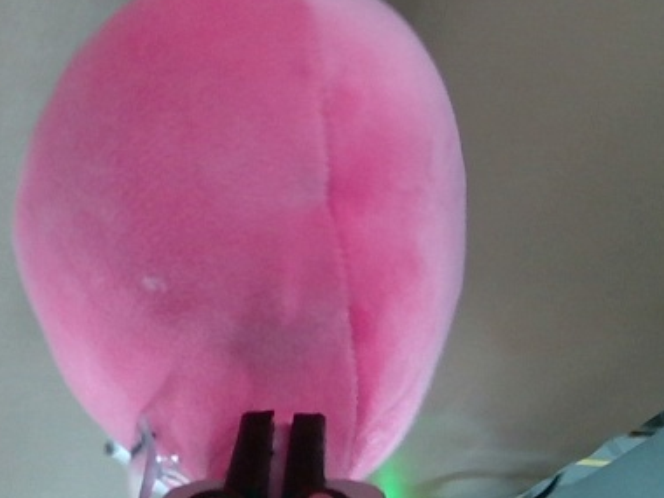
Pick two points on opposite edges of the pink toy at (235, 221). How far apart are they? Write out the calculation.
Real size: about 14.1 cm
Endpoints: (16, 221), (462, 221)
Size in pixels = 462 - 16 = 446 px
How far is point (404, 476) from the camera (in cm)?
104.3
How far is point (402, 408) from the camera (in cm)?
19.7
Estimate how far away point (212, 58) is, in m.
0.203
